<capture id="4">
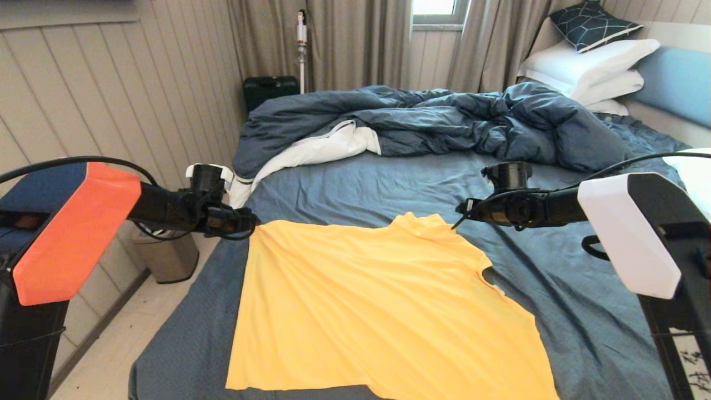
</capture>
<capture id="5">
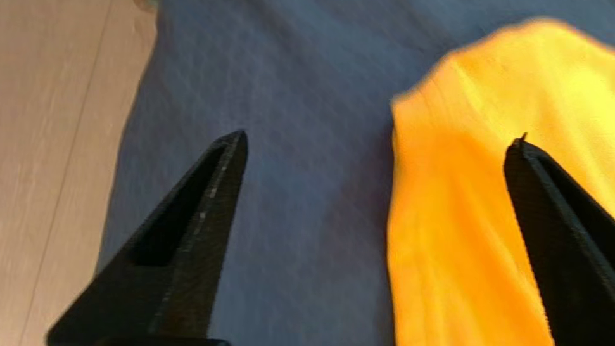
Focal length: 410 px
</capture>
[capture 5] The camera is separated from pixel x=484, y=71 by 17.8 centimeters.
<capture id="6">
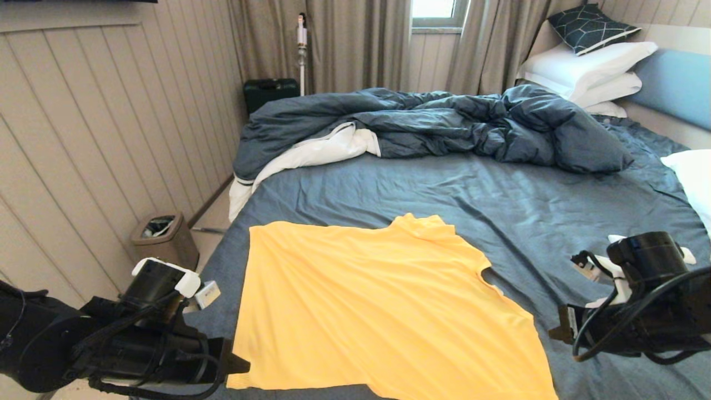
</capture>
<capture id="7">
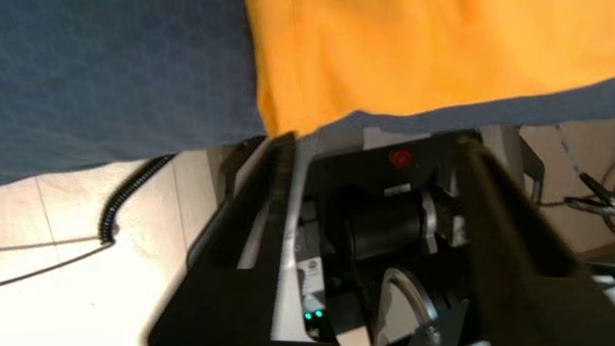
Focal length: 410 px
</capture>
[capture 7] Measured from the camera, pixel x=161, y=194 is 75.2 centimeters away.
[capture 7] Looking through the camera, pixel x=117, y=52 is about 14.2 centimeters away.
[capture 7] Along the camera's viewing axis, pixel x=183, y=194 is 76.4 centimeters out.
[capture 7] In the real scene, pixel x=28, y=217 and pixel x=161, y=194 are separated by 20.2 centimeters, point to point.
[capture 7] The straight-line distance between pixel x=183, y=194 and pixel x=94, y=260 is 19.1 centimeters.
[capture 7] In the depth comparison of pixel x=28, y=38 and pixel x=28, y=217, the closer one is pixel x=28, y=38.
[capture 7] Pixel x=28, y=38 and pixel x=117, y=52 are 2.4 centimeters apart.
